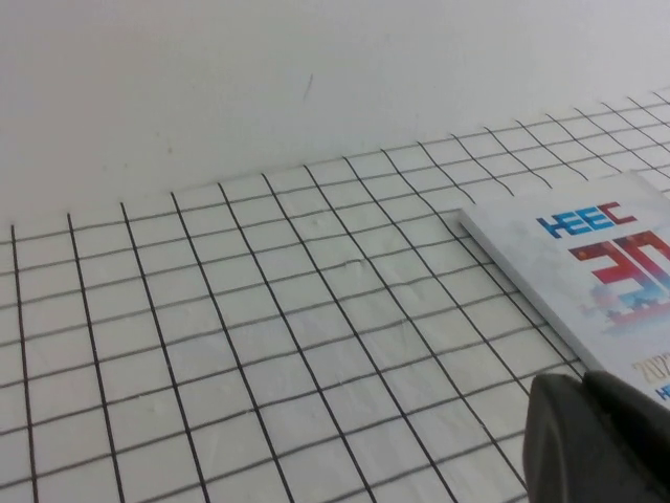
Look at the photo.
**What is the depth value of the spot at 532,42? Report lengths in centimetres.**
71.9

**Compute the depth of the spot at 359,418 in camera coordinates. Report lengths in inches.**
17.8

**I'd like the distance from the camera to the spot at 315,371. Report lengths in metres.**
0.478

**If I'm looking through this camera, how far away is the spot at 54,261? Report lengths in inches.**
21.7

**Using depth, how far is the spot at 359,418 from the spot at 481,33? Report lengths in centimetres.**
44.4

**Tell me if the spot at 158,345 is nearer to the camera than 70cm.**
Yes.

